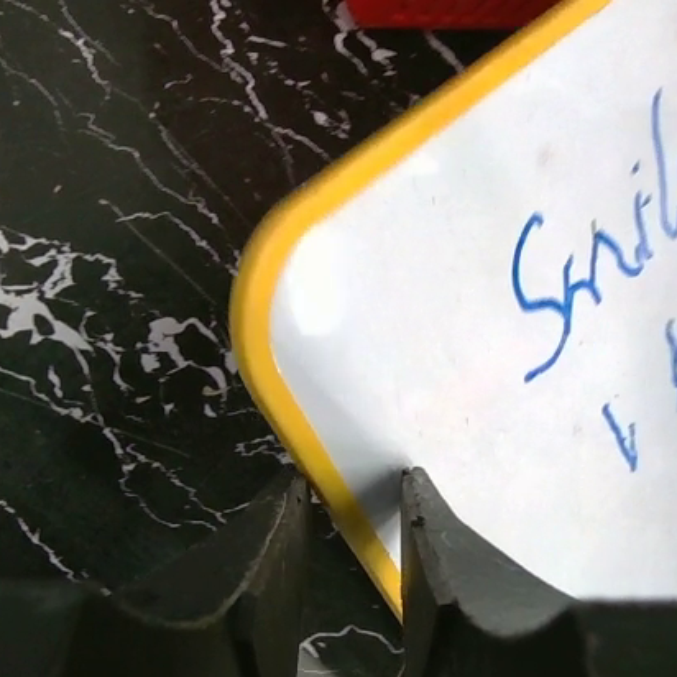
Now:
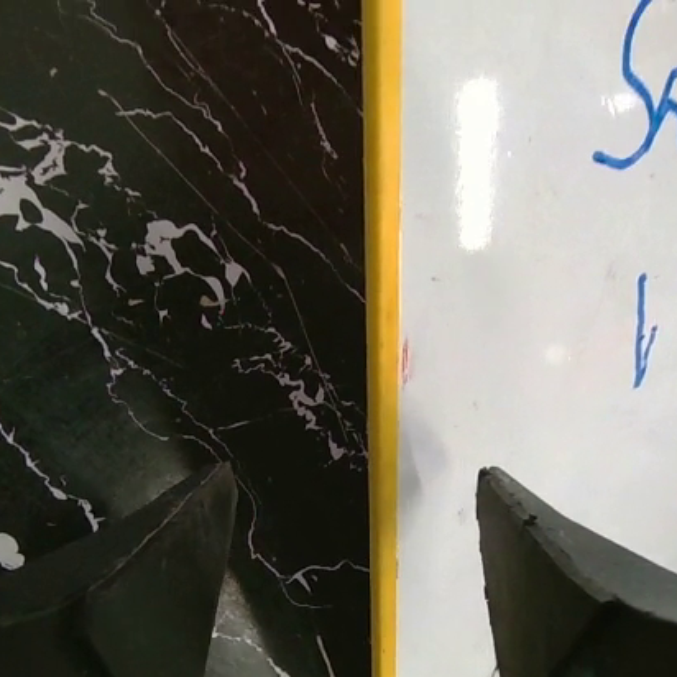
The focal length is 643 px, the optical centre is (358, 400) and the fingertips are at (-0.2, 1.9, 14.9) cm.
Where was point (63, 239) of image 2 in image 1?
[73, 347]
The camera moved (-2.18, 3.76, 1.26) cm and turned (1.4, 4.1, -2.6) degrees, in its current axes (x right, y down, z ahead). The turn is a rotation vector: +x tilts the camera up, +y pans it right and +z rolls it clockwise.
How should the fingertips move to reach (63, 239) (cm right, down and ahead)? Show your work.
Match in image 1: (73, 347)
Lens distortion: small
Corrected for the turn = (73, 347) rotated by (-1.4, -4.1, 2.6) degrees = (19, 347)
Parallax in y = 347 - 239 = 108 px
Pixels from centre = 347 - 400 = -53 px
Depth = (focal length · move down - pixels from centre · move ahead) / parallax = (643 · 3.76 - (-53) · 1.26) / 108 = (2417.68 - (-66.78)) / 108 = 2484.46 / 108 = 23.0 cm
Right of the camera ≈ -10.7 cm
Down from the camera ≈ -5.9 cm
Offset = (right, down, depth) - fingertips = (-10.7, -5.9, 23.0) - (-0.2, 1.9, 14.9) = (-10.5, -7.8, 8.1) cm
Between the fingers? no
